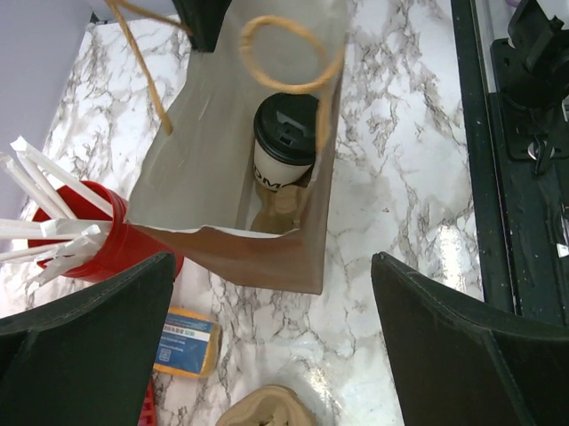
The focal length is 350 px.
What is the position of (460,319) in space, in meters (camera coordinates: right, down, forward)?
(0.039, 0.023, 0.077)

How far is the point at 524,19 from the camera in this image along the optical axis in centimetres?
37.5

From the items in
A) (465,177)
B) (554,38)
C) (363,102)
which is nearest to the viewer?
(554,38)

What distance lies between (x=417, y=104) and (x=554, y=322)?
326mm

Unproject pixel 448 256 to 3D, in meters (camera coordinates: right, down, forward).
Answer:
(0.198, 0.049, 0.425)

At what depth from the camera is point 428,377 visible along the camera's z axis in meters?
0.092

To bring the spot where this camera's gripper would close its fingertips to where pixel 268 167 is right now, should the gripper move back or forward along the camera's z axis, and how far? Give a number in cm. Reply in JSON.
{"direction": "forward", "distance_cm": 24.6}

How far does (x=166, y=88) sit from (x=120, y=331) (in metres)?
0.603

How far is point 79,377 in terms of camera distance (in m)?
0.082

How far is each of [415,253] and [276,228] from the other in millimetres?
178

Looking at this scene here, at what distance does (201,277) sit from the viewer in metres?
0.481

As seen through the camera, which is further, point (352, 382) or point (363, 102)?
point (363, 102)

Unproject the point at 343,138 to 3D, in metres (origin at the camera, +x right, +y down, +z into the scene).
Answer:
(0.083, -0.116, 0.511)

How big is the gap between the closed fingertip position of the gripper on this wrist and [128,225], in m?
0.283

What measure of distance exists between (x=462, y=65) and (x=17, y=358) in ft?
1.982

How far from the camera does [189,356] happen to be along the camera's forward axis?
0.413m

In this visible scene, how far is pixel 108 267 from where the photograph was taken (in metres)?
0.371

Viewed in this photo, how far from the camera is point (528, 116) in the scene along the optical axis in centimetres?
45.3

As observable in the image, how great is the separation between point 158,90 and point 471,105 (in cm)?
51.5

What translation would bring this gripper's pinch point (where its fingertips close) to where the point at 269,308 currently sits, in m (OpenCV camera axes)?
(-0.016, 0.099, 0.298)

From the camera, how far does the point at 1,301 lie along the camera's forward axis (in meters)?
0.534

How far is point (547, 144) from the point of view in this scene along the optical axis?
17.26 inches

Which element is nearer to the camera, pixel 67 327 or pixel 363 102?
pixel 67 327

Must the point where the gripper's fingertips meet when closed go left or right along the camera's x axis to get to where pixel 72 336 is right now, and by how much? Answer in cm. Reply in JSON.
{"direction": "left", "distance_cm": 4.3}

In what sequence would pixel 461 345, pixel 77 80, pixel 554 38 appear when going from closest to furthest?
1. pixel 461 345
2. pixel 554 38
3. pixel 77 80

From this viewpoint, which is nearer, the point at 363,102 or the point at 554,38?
the point at 554,38

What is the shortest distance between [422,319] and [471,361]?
0.025 m
